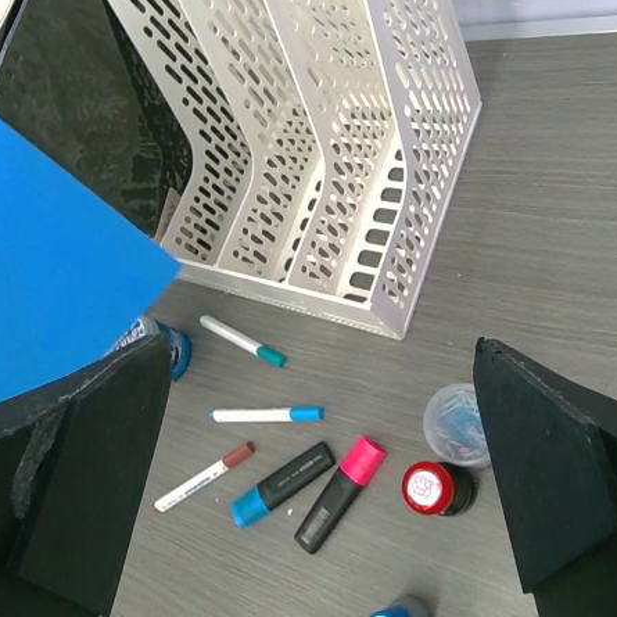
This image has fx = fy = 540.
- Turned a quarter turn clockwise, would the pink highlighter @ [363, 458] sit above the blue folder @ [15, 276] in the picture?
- no
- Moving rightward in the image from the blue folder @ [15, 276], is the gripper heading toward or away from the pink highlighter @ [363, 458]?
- toward
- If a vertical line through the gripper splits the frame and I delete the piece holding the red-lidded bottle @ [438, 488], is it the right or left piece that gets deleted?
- right
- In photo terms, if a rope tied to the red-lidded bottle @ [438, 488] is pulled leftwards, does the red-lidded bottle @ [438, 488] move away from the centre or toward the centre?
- toward the centre
